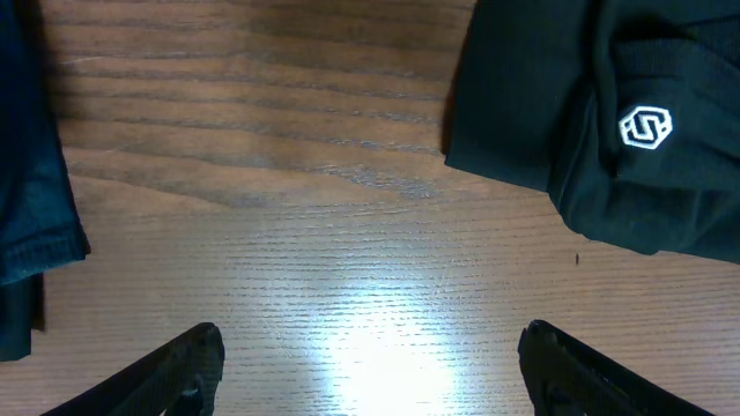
1. Where should a robot be, left or right of the white logo at <645, 125>, to push it away from the side edge of the picture it's nearest?
right
2. If this photo were printed as a transparency, would the white logo at <645, 125> appear on the left or right when viewed face-down?
left
